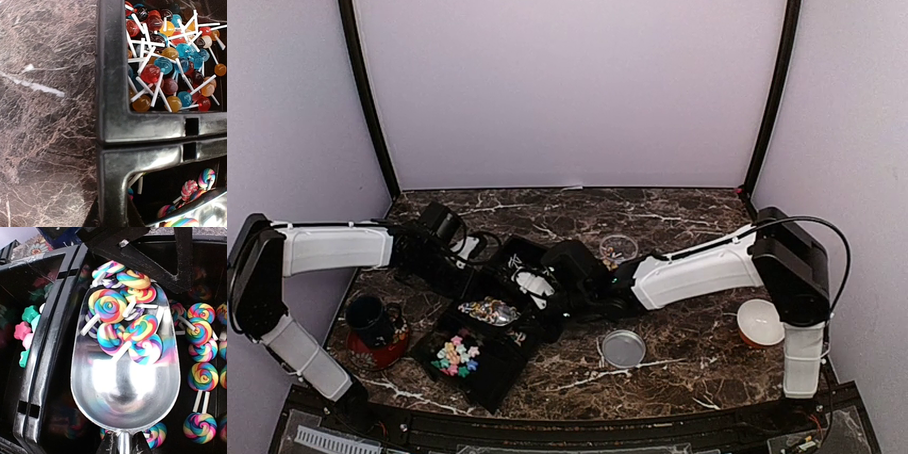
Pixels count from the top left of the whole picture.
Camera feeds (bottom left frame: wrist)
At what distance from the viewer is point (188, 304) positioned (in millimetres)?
162

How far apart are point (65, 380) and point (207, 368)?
0.107 meters

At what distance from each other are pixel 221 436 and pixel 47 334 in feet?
0.455

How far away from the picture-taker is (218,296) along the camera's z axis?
0.138m

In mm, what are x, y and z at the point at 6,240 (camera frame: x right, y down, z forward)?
(-299, -276, 408)

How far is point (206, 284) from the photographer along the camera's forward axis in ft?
0.446

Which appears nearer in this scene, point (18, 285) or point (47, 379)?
point (47, 379)

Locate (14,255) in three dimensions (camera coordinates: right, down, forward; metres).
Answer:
(-0.233, -0.197, 0.362)

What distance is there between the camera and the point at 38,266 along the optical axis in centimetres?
15.1

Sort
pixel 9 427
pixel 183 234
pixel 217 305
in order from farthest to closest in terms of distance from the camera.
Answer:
pixel 9 427, pixel 217 305, pixel 183 234

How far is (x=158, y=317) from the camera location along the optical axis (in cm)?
11.5

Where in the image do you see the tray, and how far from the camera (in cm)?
(35, 393), 8.8 cm

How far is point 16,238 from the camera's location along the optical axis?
41.1 centimetres

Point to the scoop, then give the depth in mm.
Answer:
(125, 376), 107 mm

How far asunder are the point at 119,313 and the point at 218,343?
90 mm

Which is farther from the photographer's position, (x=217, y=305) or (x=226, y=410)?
(x=217, y=305)

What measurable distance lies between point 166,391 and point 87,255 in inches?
4.20

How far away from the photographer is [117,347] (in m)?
0.113

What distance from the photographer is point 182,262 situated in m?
0.109
